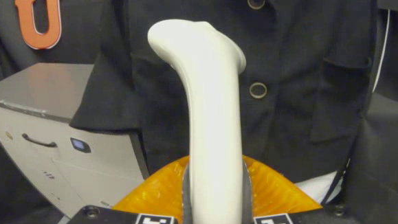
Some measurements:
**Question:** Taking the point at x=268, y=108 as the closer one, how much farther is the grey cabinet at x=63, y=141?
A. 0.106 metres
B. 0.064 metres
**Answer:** A

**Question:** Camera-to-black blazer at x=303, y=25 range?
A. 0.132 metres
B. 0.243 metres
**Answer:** B

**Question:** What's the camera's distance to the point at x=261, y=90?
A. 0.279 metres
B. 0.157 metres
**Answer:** A

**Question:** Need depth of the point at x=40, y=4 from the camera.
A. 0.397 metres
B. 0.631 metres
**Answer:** B

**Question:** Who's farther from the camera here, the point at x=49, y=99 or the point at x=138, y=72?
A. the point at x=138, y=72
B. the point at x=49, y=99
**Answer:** B

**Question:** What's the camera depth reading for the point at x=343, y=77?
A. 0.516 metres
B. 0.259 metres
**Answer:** B

